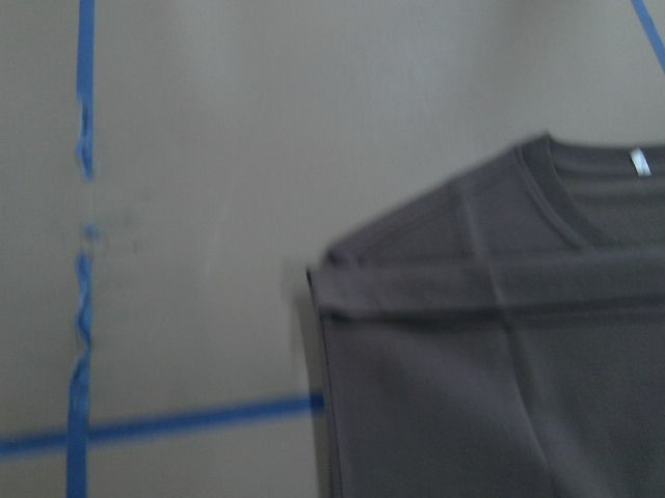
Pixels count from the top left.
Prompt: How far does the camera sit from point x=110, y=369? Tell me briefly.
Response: About 24.4 centimeters from the camera.

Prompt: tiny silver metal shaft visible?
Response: No.

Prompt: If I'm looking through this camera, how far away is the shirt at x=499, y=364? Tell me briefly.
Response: Roughly 26.1 centimeters from the viewpoint.

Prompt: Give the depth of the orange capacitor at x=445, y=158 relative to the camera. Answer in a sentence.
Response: I can't answer that: there isn't an orange capacitor in the photo.

